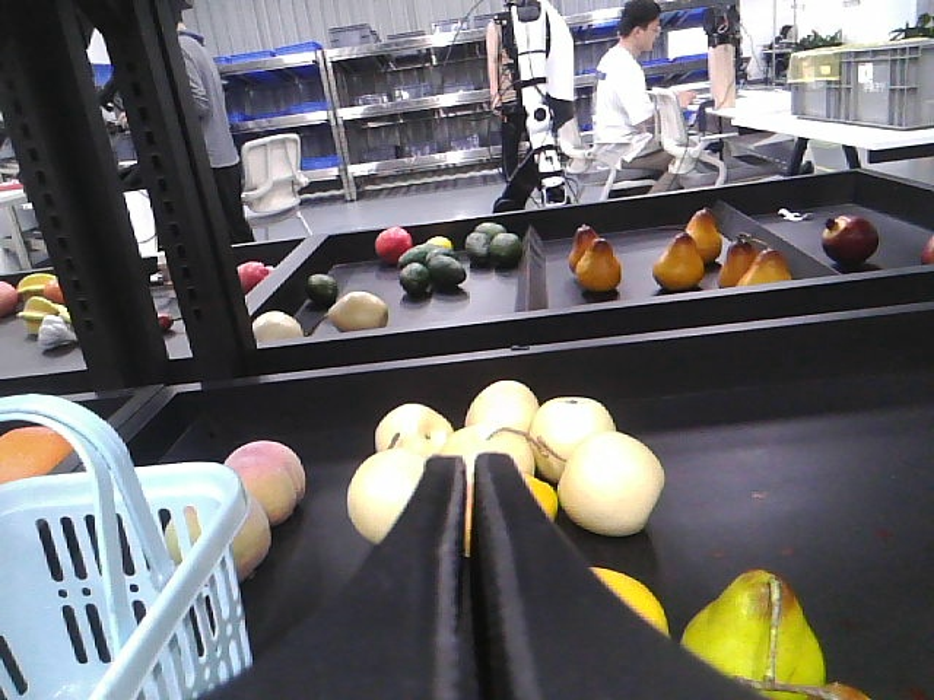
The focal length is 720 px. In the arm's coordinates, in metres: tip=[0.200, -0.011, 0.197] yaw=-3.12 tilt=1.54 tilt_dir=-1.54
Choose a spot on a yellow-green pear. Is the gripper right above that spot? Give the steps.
Yellow-green pear: at (753, 635)
Spot straight below the gripper: below the image
Error right in the image: about 0.138 m
Error up in the image: about 0.189 m
Image right, in the arm's axes = (cos(yaw), sin(yaw)) = (cos(-3.12), sin(-3.12)) = (-1.000, -0.022)
Image up, in the arm's axes = (-sin(yaw), cos(yaw)) = (0.022, -1.000)
Move = error right * image right + error up * image up = 0.138 * (-1.000, -0.022) + 0.189 * (0.022, -1.000) = (-0.134, -0.192) m
Target = tip + move = (0.200, -0.011) + (-0.134, -0.192) = (0.066, -0.203) m
Distance to move = sqrt((-0.134)^2 + (-0.192)^2) = 0.234 m
Lined up (within 0.02 m)? 0.234 >= 0.02, so no
